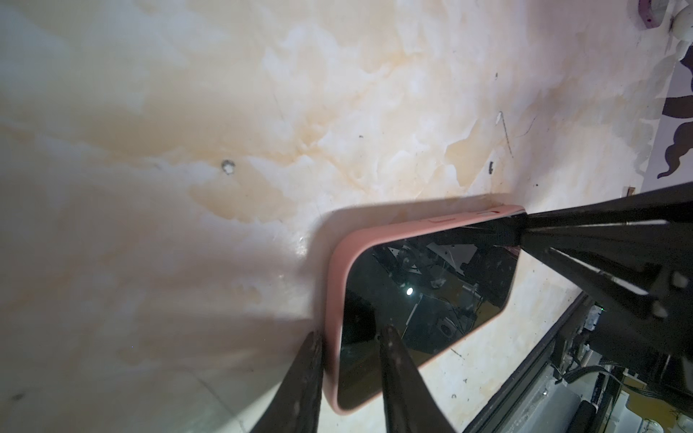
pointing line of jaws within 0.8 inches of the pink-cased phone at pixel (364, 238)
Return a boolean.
false
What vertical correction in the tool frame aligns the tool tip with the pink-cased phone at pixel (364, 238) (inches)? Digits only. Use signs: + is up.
1.5
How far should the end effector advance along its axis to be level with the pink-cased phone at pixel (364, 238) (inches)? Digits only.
0.5
